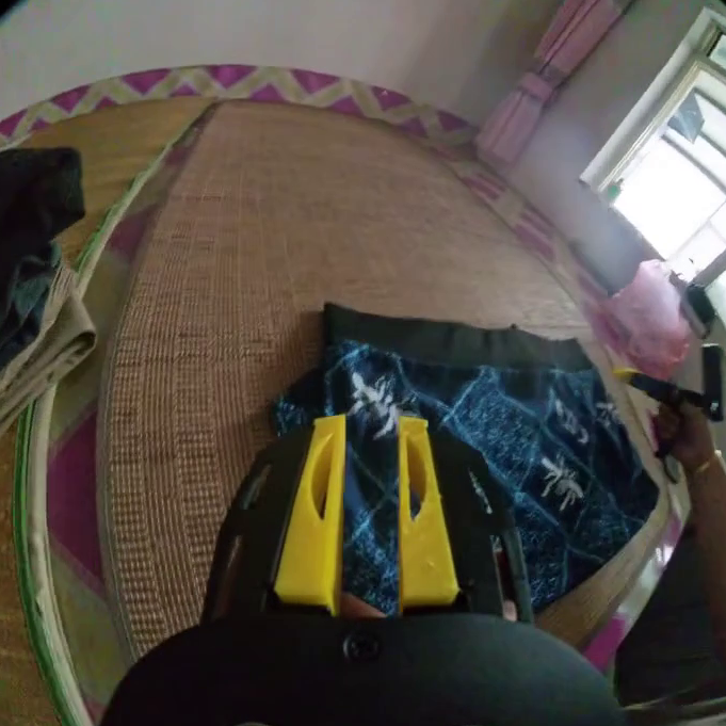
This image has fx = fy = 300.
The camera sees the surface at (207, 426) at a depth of 30 centimeters.
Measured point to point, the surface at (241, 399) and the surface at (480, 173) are 184 centimeters apart.
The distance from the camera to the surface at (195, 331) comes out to 36 centimeters.
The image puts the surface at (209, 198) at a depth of 56 centimeters.
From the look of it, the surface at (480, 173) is 151 centimeters from the camera.
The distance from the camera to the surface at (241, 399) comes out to 33 centimeters.
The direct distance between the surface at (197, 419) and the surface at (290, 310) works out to 21 centimeters.
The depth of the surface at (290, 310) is 44 centimeters.
